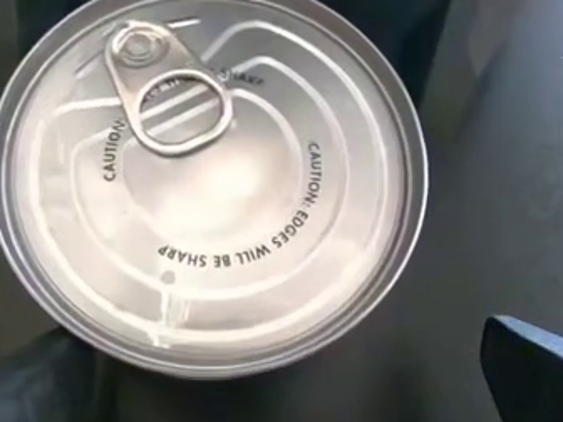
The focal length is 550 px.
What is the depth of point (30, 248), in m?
0.095
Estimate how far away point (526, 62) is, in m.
0.169
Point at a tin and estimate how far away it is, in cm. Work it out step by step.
Position in the image: (208, 149)
Edge pixels: (57, 26), (355, 323)
Apparent span = sqrt((355 - 57)^2 + (323 - 26)^2) = 421 px
True span: about 7.7 cm
Distance = focal length * true span / apparent span = 550 * 7.7 / 421 = 10.1 cm
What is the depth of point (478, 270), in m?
0.147
